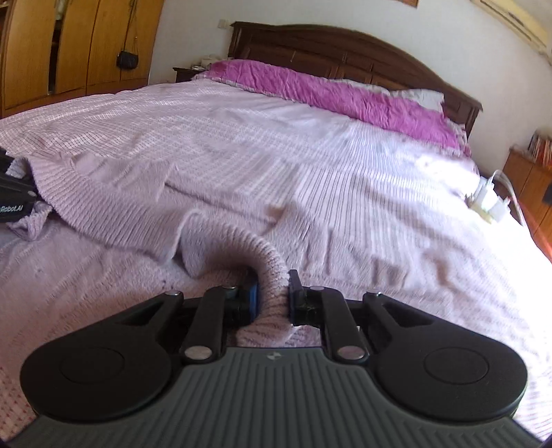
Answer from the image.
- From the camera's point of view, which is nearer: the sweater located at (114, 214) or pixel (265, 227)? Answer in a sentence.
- Between pixel (265, 227) and the sweater located at (114, 214), the nearer to the camera turns out to be the sweater located at (114, 214).
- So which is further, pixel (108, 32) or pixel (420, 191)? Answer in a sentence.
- Of the two, pixel (108, 32) and pixel (420, 191), the farther is pixel (108, 32).
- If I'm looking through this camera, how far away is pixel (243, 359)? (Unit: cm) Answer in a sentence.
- The estimated depth of pixel (243, 359) from the camera is 5.7cm.
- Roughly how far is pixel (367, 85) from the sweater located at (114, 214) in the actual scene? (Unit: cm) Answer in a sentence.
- The straight-line distance between pixel (367, 85) and the sweater located at (114, 214) is 184.2cm.
